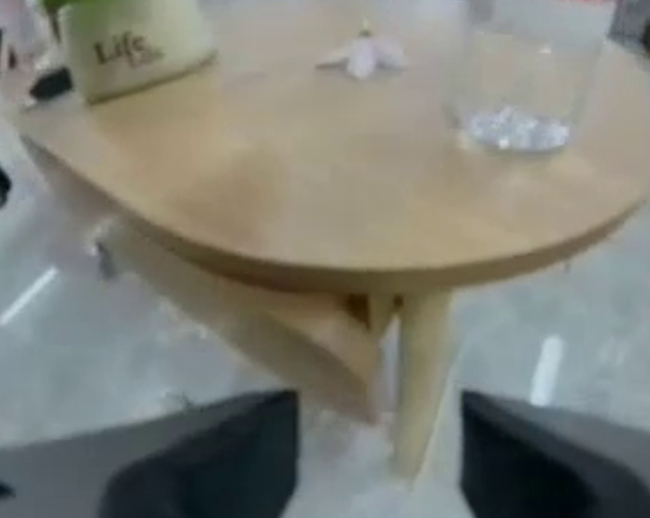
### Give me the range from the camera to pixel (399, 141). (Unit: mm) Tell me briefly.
The camera's distance to pixel (399, 141) comes out to 151 mm.

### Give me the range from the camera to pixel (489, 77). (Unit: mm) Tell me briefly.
The camera's distance to pixel (489, 77) comes out to 119 mm.

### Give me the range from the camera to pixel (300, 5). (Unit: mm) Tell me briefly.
The camera's distance to pixel (300, 5) comes out to 407 mm.

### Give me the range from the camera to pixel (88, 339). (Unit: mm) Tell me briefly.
The camera's distance to pixel (88, 339) comes out to 659 mm.

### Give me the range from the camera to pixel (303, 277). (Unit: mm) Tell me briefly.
The camera's distance to pixel (303, 277) comes out to 120 mm.

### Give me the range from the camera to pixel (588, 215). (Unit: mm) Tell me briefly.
The camera's distance to pixel (588, 215) comes out to 109 mm.

